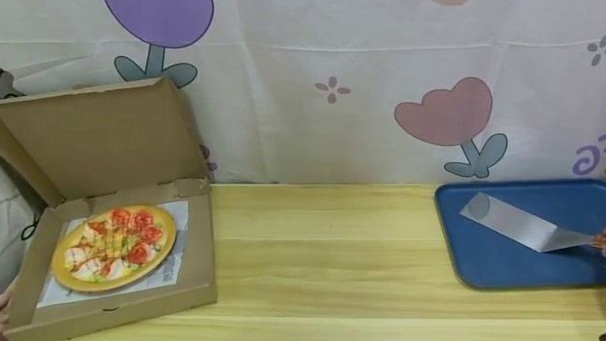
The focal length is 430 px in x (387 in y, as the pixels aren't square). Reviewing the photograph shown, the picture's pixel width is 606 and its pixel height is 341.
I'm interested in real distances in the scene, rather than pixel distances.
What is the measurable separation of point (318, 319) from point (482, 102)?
0.413 m

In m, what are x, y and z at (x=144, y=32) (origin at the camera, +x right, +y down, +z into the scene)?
(-0.213, -0.209, 0.597)

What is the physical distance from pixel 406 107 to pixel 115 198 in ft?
1.716

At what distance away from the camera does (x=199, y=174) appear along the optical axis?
30.82 inches

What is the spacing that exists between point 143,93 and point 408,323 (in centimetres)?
49.6

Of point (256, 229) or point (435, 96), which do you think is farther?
point (256, 229)

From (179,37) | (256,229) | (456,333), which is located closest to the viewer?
(456,333)

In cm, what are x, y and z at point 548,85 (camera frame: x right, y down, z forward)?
(36.4, -14.0, 60.4)

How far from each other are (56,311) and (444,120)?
0.615m

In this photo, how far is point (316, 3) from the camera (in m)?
0.520

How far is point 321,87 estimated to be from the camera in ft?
1.986

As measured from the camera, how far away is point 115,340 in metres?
0.575

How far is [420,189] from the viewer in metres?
0.742

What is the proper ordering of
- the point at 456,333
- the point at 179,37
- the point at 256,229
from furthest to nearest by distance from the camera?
the point at 256,229
the point at 179,37
the point at 456,333

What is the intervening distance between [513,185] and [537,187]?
4.0 cm

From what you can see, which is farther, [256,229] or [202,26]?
[256,229]

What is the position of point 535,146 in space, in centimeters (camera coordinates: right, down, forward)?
(38.6, -4.4, 68.3)

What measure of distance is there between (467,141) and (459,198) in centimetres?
10.8

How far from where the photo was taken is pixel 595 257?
593 millimetres

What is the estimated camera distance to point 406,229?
67.4 cm

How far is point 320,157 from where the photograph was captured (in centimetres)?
72.4

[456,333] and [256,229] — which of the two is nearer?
[456,333]

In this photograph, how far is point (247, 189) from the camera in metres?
0.771
